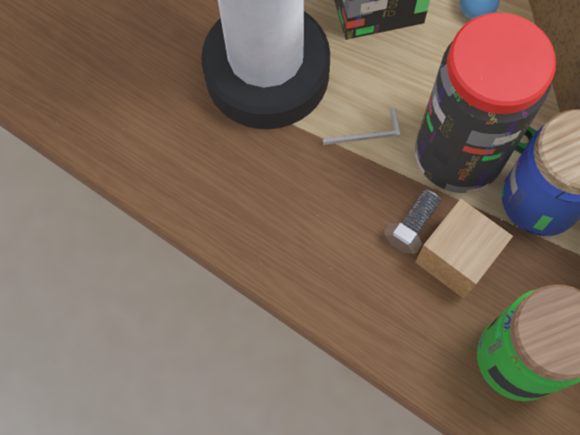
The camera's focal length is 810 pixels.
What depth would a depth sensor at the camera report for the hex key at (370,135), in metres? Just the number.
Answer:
0.646
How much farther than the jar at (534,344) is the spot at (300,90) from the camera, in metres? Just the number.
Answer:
0.137
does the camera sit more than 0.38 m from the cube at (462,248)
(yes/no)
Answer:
yes
